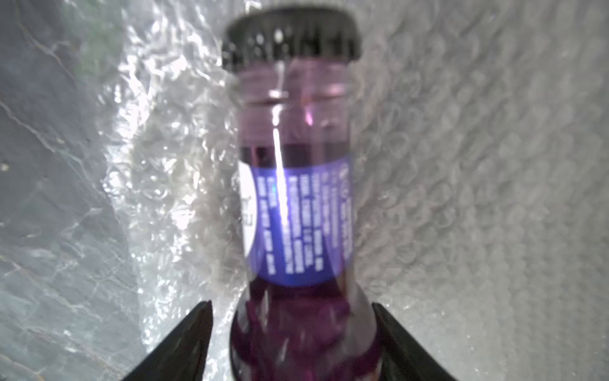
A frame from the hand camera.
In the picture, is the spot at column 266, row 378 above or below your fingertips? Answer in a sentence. In the picture, the spot at column 266, row 378 is below the fingertips.
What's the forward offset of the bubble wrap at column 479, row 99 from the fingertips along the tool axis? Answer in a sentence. The bubble wrap is 2.0 cm ahead.
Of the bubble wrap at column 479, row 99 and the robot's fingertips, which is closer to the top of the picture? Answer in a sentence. The bubble wrap at column 479, row 99 is nearer the top of the picture than the robot's fingertips.
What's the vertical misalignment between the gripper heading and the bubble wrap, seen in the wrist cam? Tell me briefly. Target offset 8.1 cm up.
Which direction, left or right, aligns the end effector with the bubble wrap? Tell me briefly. Right for the bubble wrap.
